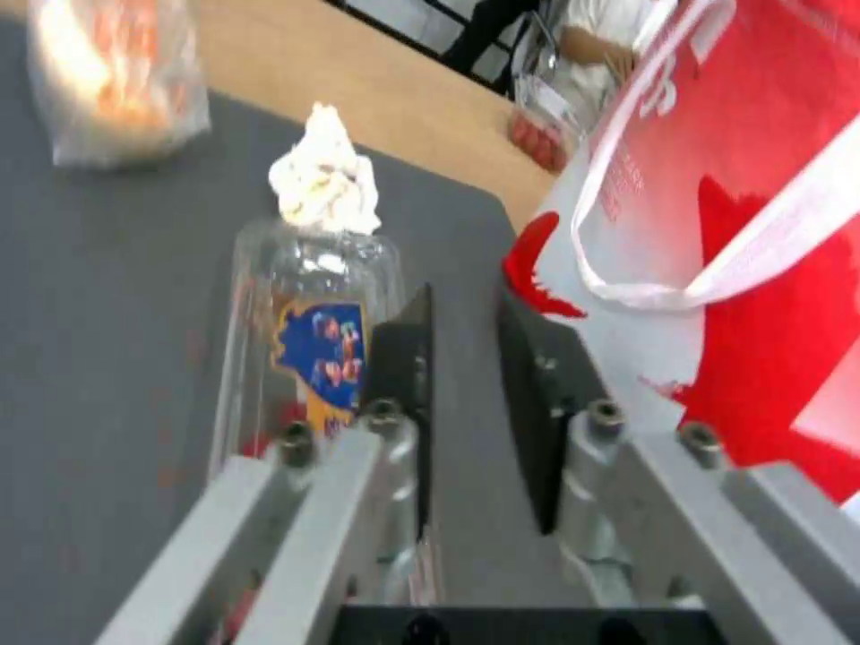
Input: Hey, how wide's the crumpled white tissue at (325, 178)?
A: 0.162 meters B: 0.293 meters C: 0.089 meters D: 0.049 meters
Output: C
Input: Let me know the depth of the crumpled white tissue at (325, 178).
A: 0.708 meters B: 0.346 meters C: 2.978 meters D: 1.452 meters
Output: B
